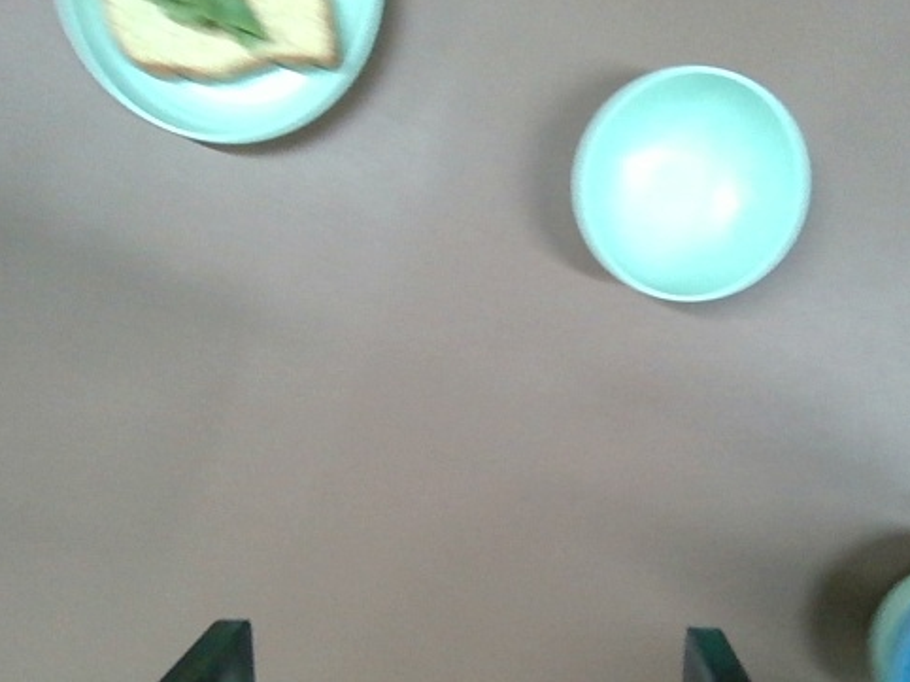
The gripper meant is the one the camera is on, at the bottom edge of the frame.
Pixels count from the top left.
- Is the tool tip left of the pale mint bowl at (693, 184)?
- yes
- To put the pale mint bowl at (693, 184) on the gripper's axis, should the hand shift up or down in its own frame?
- up
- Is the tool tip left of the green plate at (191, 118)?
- no
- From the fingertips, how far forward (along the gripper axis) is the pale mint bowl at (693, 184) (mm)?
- 323 mm
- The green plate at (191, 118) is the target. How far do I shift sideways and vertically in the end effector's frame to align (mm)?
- left: 200 mm, up: 210 mm
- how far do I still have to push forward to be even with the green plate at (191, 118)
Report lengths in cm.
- 32.6 cm
